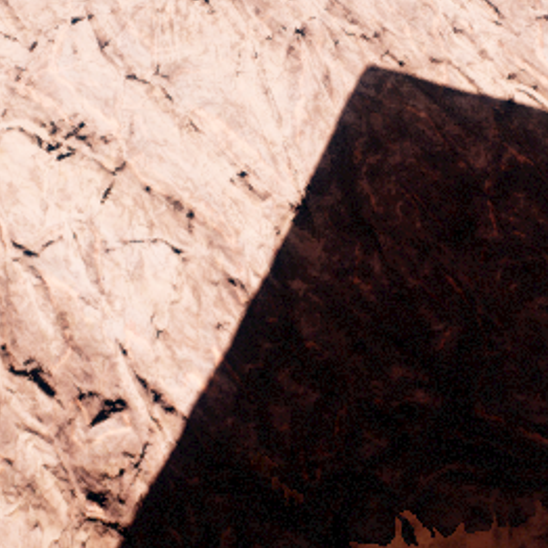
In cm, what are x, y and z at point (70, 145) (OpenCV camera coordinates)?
(-158, -103, 531)

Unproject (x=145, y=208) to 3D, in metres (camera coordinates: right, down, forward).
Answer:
(-0.97, -0.53, 5.19)

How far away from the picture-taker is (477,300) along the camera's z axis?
4.94 metres

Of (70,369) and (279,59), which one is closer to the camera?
(70,369)

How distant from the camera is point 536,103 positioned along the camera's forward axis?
5.78m

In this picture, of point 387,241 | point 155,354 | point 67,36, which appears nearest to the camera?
point 155,354

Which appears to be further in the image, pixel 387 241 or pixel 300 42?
pixel 300 42

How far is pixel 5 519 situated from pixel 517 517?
3039mm

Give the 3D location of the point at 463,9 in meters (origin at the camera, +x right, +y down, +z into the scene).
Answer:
(1.84, -2.57, 6.08)

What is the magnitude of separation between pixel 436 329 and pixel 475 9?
3.31 meters

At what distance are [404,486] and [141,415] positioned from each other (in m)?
1.75

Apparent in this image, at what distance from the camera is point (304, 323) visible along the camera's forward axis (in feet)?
16.2

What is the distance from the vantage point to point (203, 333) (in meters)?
4.89

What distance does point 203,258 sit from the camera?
5118mm

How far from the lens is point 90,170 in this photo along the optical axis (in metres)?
5.26

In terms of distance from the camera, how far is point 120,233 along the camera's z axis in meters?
5.11

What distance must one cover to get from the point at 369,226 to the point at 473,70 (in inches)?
76.9

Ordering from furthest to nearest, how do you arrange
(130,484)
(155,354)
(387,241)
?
(387,241), (155,354), (130,484)

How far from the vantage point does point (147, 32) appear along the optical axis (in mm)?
5608

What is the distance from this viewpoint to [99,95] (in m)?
5.45

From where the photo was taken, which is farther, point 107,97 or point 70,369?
point 107,97

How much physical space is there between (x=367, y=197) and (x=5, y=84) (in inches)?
121

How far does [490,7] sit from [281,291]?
3578 millimetres
